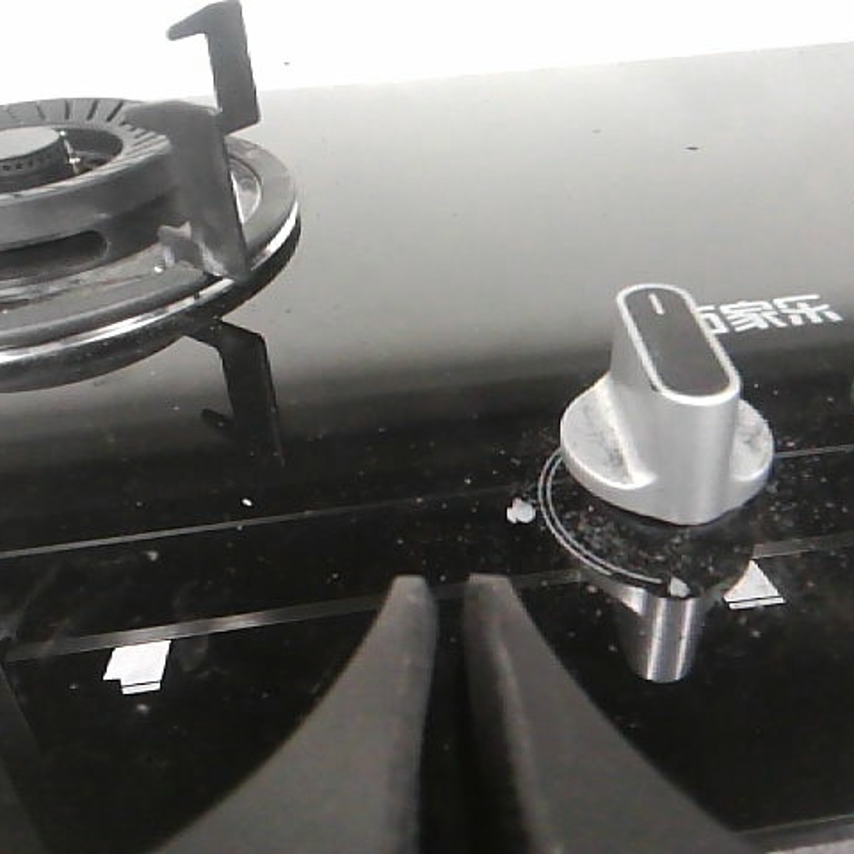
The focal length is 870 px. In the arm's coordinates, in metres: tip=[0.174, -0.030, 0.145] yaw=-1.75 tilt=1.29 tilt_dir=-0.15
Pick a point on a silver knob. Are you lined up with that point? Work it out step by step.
Silver knob: pixel (668, 426)
Going straight down, the gripper lands at: (461, 786)
Gap right in the image ≈ 0.041 m
Gap up in the image ≈ 0.051 m
Image right, in the arm's axes = (cos(yaw), sin(yaw)) = (cos(-1.75), sin(-1.75)) = (-0.178, -0.984)
Image up, in the arm's axes = (-sin(yaw), cos(yaw)) = (0.984, -0.178)
Move = gap right × image right + gap up × image up = 0.041 × (-0.178, -0.984) + 0.051 × (0.984, -0.178) = (0.043, -0.049) m
Goal = tip + move = (0.174, -0.030) + (0.043, -0.049) = (0.217, -0.079) m
Distance to move = √(0.043² + (-0.049)²) = 0.065 m
Lined up (within 0.02 m)? 0.065 ≥ 0.02, so no
